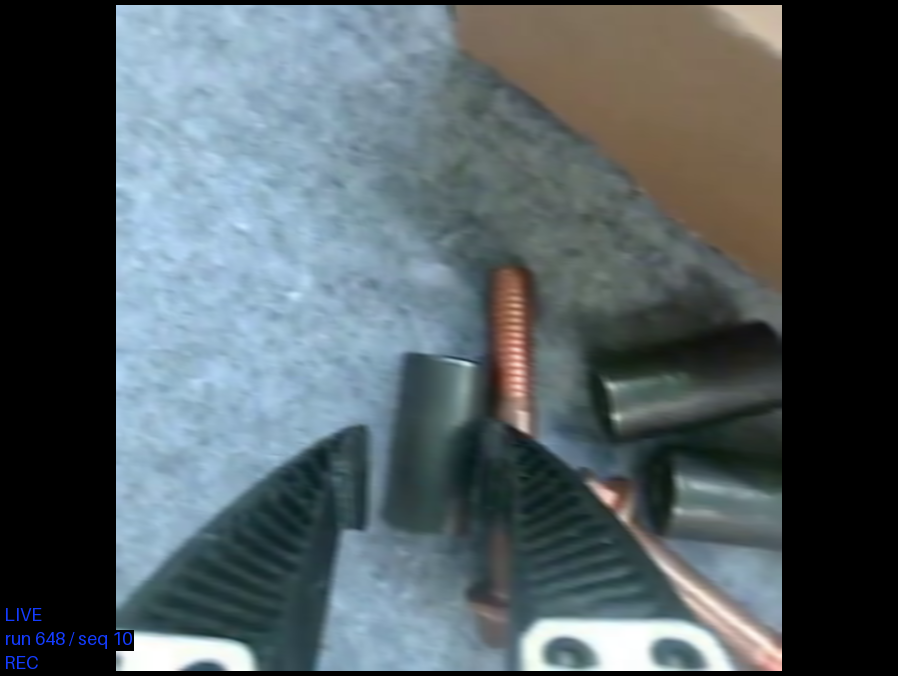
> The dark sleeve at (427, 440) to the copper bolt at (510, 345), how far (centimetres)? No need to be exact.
approx 3 centimeters
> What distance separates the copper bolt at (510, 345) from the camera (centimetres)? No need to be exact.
It's about 13 centimeters away.
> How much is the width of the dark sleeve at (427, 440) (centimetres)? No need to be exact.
Just about 2 centimeters.
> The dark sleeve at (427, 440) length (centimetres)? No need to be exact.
4 centimeters, roughly.
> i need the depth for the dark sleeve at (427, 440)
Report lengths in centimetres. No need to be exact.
It's 13 centimeters away.
